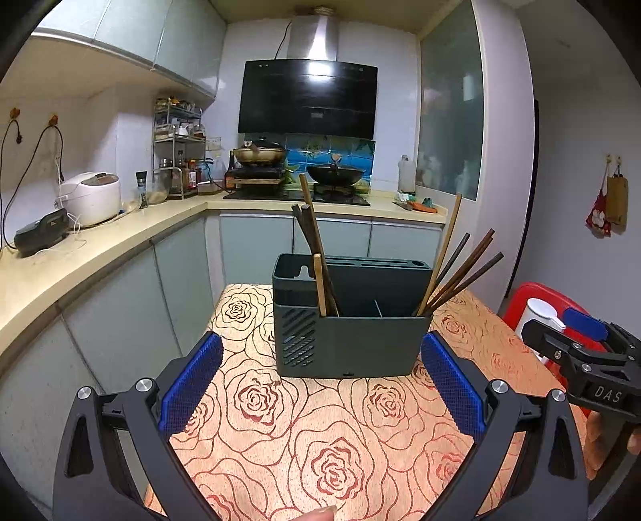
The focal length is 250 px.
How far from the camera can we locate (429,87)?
3.817 ft

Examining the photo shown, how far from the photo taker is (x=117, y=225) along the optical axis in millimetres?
655

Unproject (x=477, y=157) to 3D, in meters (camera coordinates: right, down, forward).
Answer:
(0.663, -0.455, 0.811)

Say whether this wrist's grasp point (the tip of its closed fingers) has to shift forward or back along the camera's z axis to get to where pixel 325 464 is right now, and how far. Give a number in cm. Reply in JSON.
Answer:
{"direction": "forward", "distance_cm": 7.6}

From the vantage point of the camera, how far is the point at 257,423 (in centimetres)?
25.1

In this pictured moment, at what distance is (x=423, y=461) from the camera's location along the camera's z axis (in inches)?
7.94

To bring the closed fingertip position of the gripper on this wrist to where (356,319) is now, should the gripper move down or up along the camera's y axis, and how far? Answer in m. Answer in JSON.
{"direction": "down", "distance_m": 0.029}

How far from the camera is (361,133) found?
1357 mm

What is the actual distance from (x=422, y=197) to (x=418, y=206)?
0.890 ft

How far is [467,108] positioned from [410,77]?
73.5cm

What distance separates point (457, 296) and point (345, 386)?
0.433 metres

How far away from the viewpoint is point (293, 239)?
1155 mm

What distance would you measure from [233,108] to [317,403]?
1.726 meters

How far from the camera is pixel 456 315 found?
1.638 ft

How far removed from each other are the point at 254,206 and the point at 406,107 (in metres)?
1.235

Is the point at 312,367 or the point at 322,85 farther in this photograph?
the point at 322,85

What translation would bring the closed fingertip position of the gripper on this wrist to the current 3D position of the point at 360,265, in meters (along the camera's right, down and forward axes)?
(0.052, -0.036, 0.183)

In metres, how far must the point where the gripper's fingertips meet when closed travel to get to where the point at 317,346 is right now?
0.189

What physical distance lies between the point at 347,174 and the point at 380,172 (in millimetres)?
461

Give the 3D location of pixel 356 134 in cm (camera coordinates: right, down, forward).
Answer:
(22.4, -80.8, 136.1)

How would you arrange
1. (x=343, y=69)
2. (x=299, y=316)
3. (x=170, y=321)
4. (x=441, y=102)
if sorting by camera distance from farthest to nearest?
1. (x=343, y=69)
2. (x=441, y=102)
3. (x=170, y=321)
4. (x=299, y=316)

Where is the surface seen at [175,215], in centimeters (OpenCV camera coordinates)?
(-53.8, -18.7, 79.5)

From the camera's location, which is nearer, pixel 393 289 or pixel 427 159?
pixel 393 289

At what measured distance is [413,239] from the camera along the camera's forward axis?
1160mm

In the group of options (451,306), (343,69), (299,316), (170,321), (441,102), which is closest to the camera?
(299,316)

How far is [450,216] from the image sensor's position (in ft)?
3.516

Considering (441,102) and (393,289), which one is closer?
(393,289)
